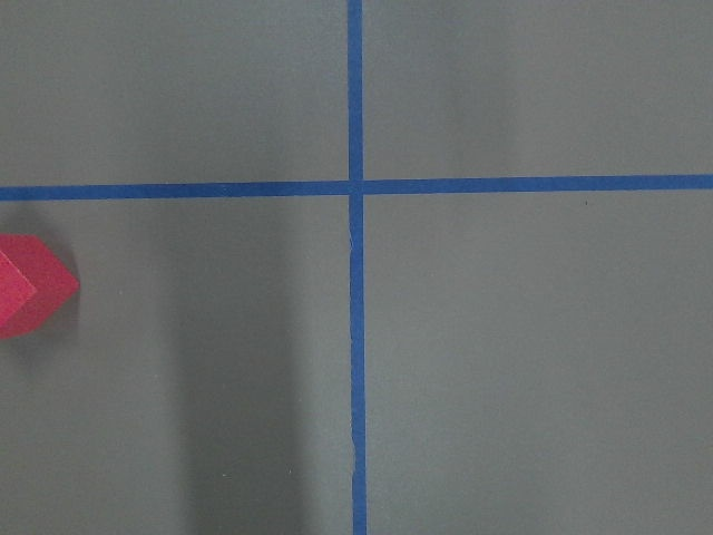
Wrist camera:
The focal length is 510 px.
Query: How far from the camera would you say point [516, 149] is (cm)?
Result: About 36.2 cm.
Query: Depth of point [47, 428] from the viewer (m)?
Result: About 0.380 m.
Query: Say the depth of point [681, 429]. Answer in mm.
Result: About 373 mm.
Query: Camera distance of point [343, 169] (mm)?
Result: About 365 mm.
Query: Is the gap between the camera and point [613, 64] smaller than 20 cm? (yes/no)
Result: No.
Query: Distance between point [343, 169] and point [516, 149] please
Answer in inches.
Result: About 4.8 in.
